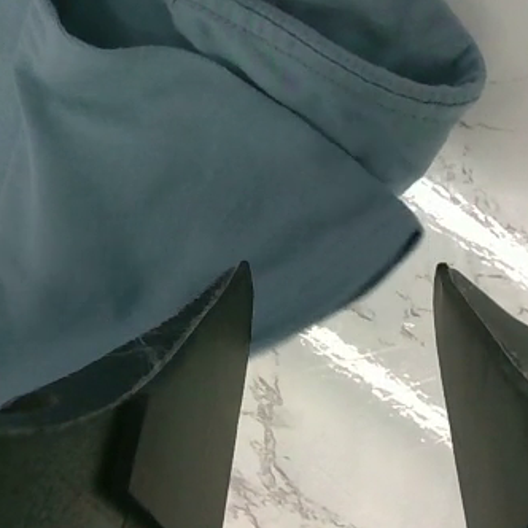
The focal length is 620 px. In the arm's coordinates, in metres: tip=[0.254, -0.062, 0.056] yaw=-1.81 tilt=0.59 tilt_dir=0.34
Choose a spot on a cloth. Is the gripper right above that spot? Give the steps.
Cloth: pixel (151, 58)
Going straight down, the gripper lands at: (378, 230)
Gap right in the image ≈ -0.066 m
Gap up in the image ≈ 0.046 m
Image right, in the arm's axes = (cos(yaw), sin(yaw)) = (cos(-1.81), sin(-1.81)) = (-0.237, -0.972)
Image up, in the arm's axes = (-sin(yaw), cos(yaw)) = (0.972, -0.237)
Move = gap right × image right + gap up × image up = -0.066 × (-0.237, -0.972) + 0.046 × (0.972, -0.237) = (0.060, 0.053) m
Goal = tip + move = (0.254, -0.062) + (0.060, 0.053) = (0.314, -0.009) m
Distance to move = √(0.060² + 0.053²) = 0.080 m
Lined up (within 0.02 m)? 0.080 ≥ 0.02, so no
